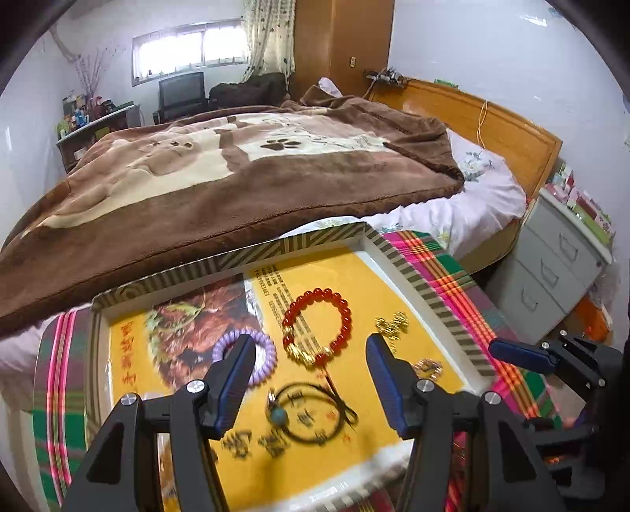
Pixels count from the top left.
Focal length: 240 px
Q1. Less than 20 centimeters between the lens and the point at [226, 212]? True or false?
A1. false

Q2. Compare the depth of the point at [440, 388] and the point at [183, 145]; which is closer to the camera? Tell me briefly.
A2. The point at [440, 388], it seems.

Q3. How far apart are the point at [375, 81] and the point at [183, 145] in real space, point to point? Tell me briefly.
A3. Best guess: 164.9 centimeters.

